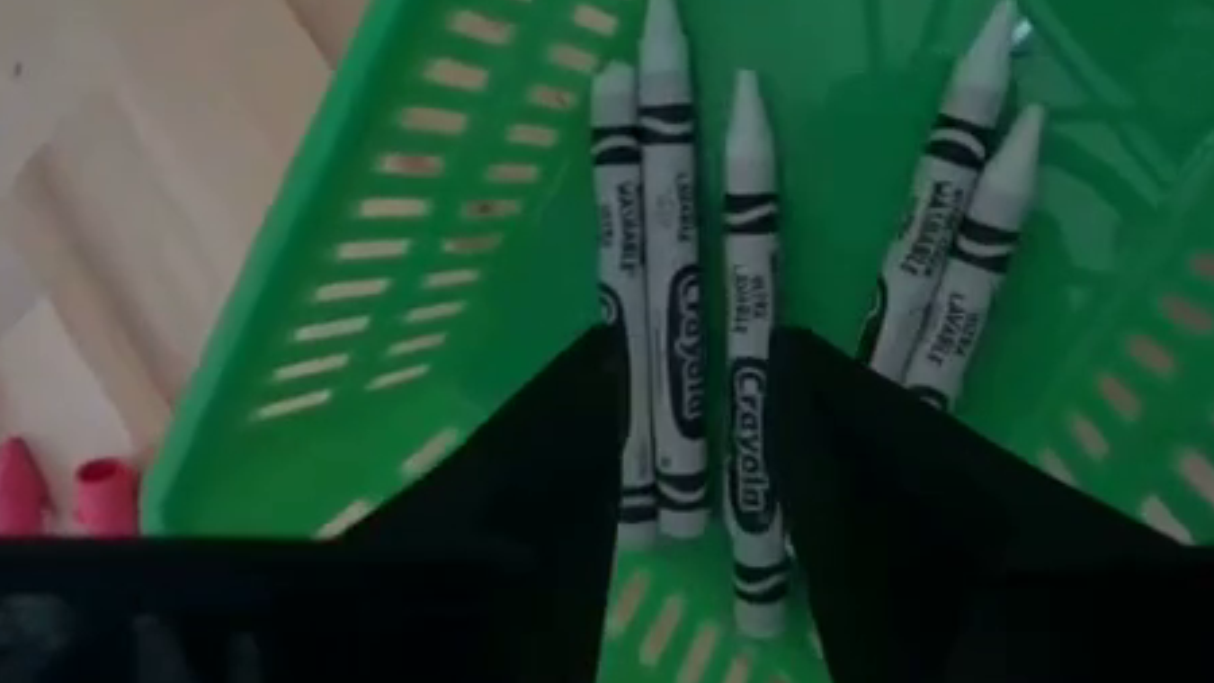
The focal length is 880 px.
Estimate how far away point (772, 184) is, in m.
0.140
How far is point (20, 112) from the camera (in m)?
0.198
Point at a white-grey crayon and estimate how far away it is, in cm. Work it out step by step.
Position in the image: (754, 195)
Opposite edges: (742, 71), (759, 635)
Apparent size = sqrt((759 - 742)^2 + (635 - 71)^2) = 564 px
True size: about 9.2 cm
Depth = focal length * true size / apparent size = 880 * 9.2 / 564 = 14.4 cm
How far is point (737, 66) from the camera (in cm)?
14.5
